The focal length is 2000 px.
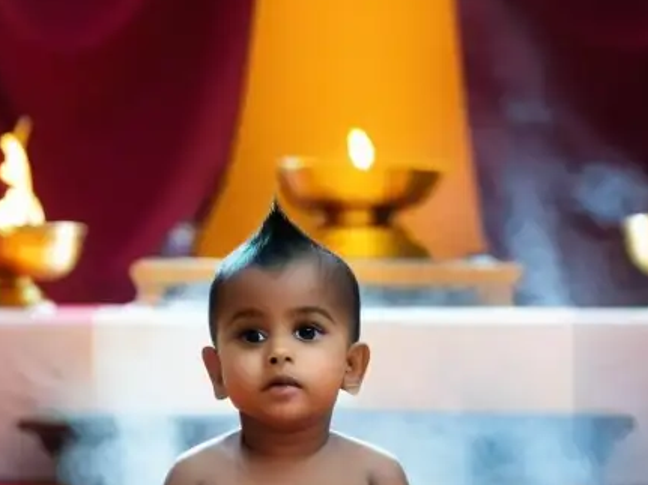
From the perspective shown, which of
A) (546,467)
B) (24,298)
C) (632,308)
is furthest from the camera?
(632,308)

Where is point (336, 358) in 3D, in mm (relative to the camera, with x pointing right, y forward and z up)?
(16, 2707, -156)

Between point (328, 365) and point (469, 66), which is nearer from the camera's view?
point (328, 365)

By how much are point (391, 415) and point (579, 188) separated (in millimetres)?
2411

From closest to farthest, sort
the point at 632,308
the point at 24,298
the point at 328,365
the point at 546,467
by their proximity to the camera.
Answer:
the point at 328,365 → the point at 546,467 → the point at 24,298 → the point at 632,308

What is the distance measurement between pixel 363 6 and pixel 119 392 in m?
2.96

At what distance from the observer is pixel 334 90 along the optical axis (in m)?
7.62

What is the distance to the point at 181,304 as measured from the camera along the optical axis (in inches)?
216

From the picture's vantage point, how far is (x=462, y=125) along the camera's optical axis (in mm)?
7533

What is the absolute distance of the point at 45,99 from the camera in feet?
23.1

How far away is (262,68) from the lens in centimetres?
761

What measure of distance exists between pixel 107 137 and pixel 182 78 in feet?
1.09

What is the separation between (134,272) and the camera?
19.0 ft

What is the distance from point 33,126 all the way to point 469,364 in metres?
2.64

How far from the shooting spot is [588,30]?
698cm

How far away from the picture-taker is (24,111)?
277 inches

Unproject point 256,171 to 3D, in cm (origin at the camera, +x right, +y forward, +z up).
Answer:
(-25, 754, 26)

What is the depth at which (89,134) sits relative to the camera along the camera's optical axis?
23.1 feet

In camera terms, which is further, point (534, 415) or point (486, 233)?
point (486, 233)

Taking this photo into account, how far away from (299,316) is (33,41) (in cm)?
448

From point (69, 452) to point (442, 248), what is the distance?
2.86 m

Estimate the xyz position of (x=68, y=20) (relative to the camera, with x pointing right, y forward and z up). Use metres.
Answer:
(-0.88, 7.01, 0.77)

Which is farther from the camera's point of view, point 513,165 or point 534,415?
point 513,165
